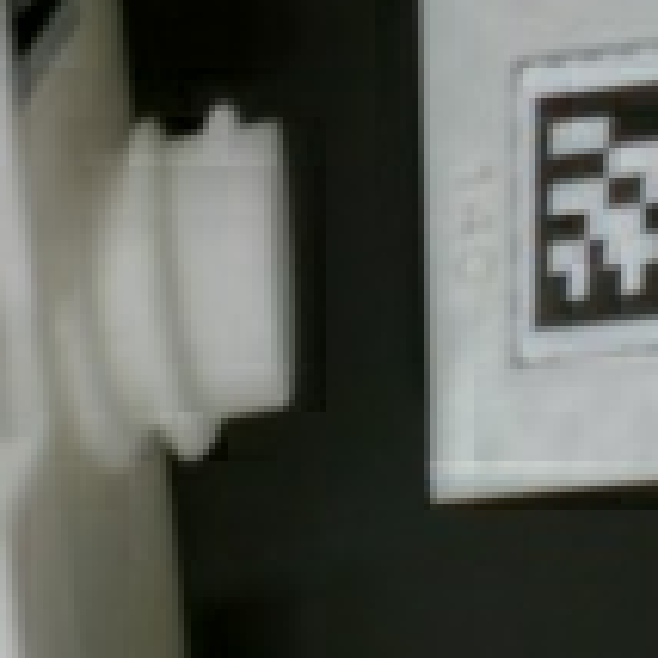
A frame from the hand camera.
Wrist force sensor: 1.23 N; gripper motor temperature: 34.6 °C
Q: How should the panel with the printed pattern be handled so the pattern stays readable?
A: Hold it by its plain edges and avoid covering or scratching the printed pattern.
Q: Is it the case that the round white knob at 193,267 is closer to the camera than the surface at 476,353?
A: Yes.
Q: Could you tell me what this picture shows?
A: It's a blurry close-up of a white, ridged, round piece sticking out from a pale surface on the left, with a pale panel bearing a black-and-white square pattern on the right, against a dark background.
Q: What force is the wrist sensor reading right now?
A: The wrist force sensor reads 1.23 N.
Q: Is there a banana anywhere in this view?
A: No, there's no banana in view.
